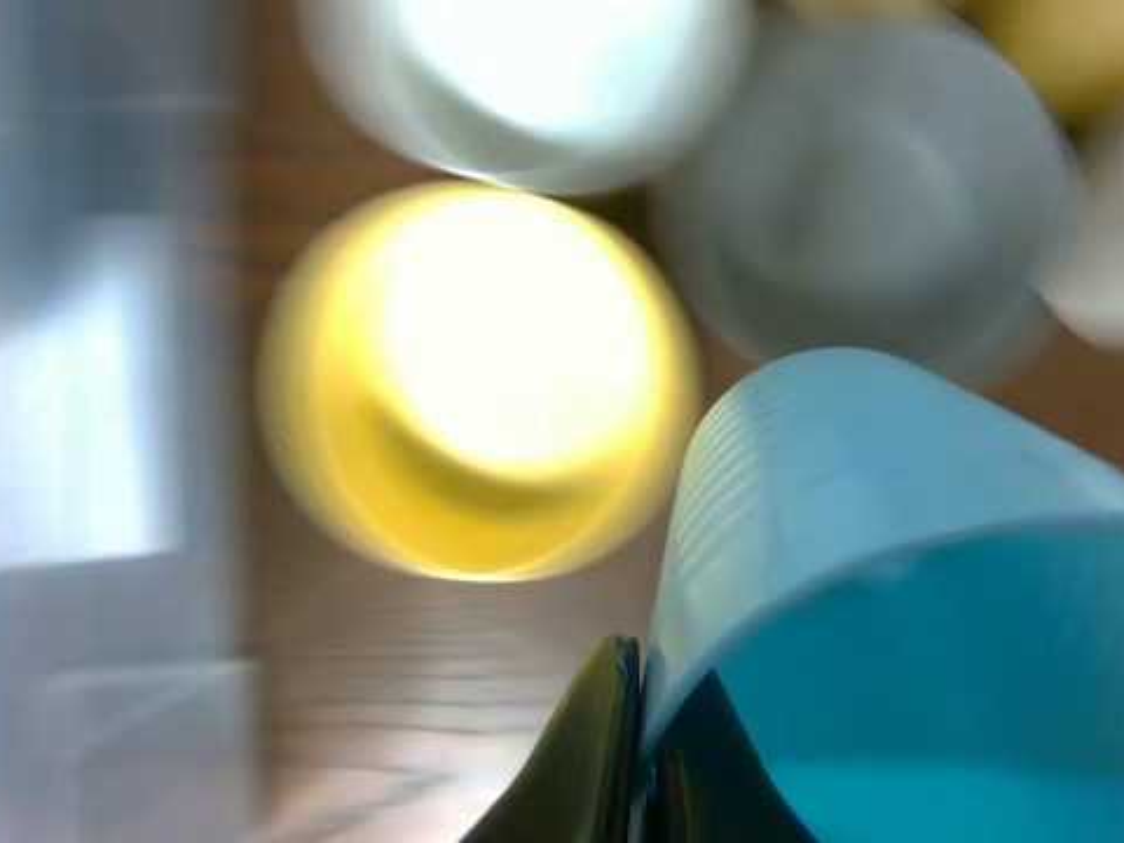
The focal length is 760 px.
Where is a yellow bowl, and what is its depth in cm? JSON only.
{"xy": [483, 366], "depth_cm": 27.3}
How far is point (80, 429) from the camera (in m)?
0.27
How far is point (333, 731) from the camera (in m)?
0.27
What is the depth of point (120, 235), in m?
0.27
